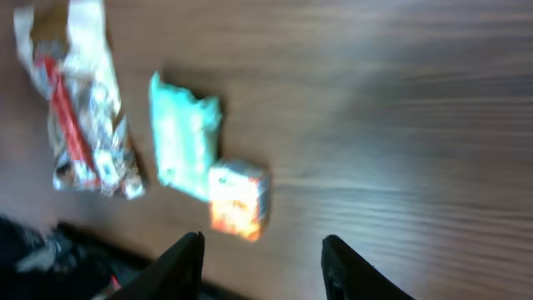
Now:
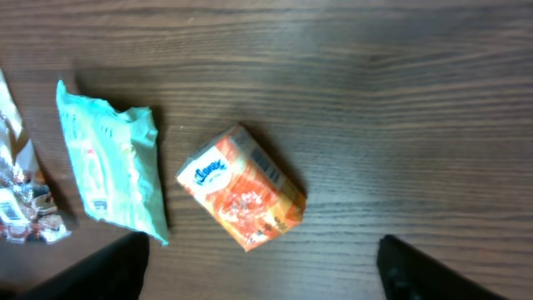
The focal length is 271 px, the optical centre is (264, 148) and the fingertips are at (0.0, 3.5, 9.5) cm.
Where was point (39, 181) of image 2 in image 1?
[127, 147]
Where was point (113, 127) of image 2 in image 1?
[189, 114]
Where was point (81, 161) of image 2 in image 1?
[162, 135]
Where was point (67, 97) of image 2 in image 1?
[159, 87]
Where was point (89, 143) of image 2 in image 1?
[171, 123]
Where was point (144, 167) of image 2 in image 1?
[208, 144]
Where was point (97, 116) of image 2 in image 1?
[178, 104]
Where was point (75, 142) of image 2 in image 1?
[160, 121]
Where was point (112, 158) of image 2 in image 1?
[185, 137]
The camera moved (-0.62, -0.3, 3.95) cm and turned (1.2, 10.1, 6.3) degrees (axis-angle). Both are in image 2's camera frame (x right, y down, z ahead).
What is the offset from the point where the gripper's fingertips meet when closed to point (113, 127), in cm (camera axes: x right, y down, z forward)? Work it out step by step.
Match in image 1: (189, 114)
Lens distortion: small, but the point shifts too little to triangulate reliably
Depth ≈ 17.0 cm
Right of the camera = (x - centre x) · depth / focal length = (113 - 264) · 17.0 / 271 = -9.5 cm
Down from the camera = (y - centre y) · depth / focal length = (127 - 148) · 17.0 / 271 = -1.3 cm
Offset = (right, down, depth) - fingertips = (-9.5, -1.3, 17.0) - (0.0, 3.5, 9.5) = (-9.5, -4.8, 7.5) cm
Between the fingers? no
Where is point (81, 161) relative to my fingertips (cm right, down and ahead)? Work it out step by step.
Match in image 1: (162, 135)
Lens distortion: small, but the point shifts too little to triangulate reliably
Depth ≈ 20.0 cm
Right of the camera ≈ -13.7 cm
Down from the camera ≈ 0.9 cm
Offset = (right, down, depth) - fingertips = (-13.7, 0.9, 20.0) - (0.0, 3.5, 9.5) = (-13.7, -2.6, 10.5) cm
Between the fingers? no
